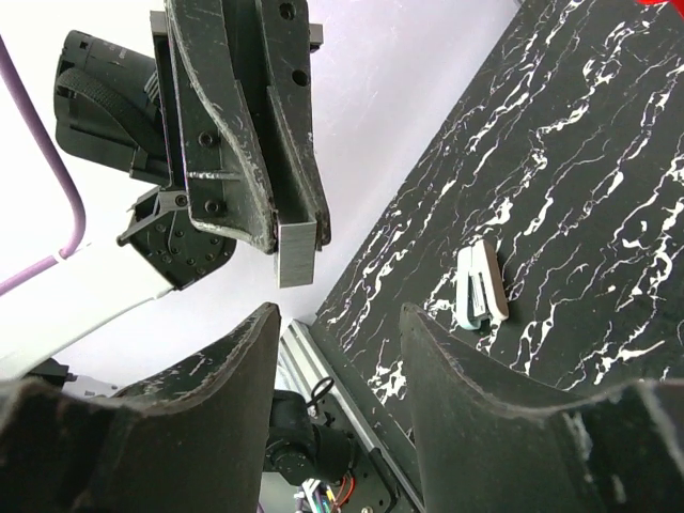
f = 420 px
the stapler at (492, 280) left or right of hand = right
